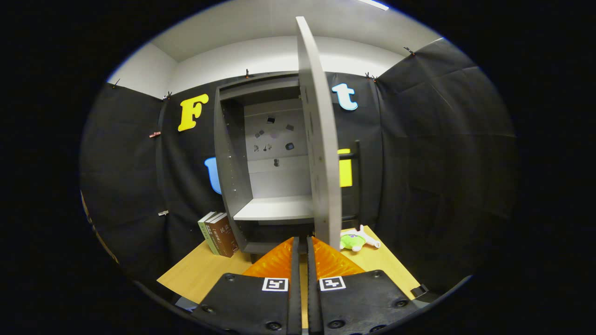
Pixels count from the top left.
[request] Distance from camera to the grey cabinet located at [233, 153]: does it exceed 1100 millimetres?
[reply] no
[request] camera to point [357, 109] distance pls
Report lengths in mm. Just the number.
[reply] 1021
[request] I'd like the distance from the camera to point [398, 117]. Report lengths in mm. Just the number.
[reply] 878
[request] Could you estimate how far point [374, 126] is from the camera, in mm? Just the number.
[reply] 1047
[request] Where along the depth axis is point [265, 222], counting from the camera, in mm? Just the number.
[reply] 814
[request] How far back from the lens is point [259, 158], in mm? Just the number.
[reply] 789
